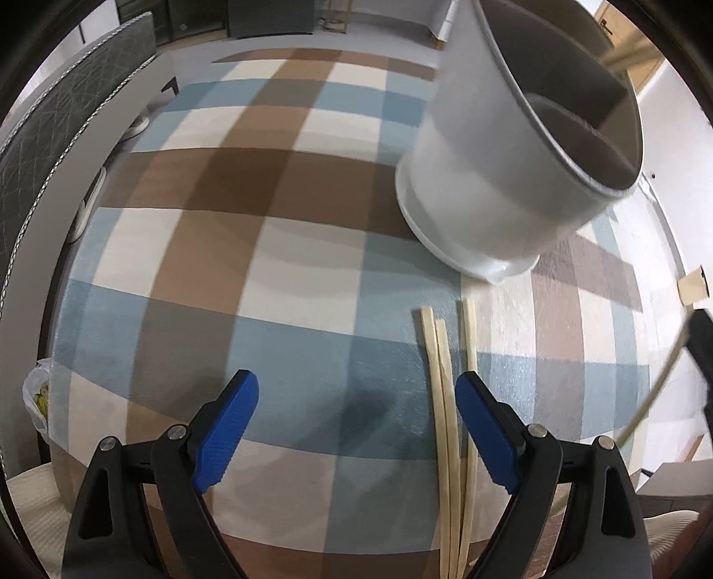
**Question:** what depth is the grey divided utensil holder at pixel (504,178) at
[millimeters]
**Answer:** 86 mm from the camera.

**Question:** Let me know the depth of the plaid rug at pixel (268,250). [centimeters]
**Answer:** About 15.1 cm from the camera.

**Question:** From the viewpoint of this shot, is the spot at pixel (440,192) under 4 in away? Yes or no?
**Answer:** no

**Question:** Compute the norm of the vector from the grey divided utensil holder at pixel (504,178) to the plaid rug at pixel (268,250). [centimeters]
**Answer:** Looks like 12.6 cm.

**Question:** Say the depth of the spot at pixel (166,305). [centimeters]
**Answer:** I'd estimate 13.2 cm.

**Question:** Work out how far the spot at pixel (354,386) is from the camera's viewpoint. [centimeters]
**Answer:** Roughly 13.5 cm.

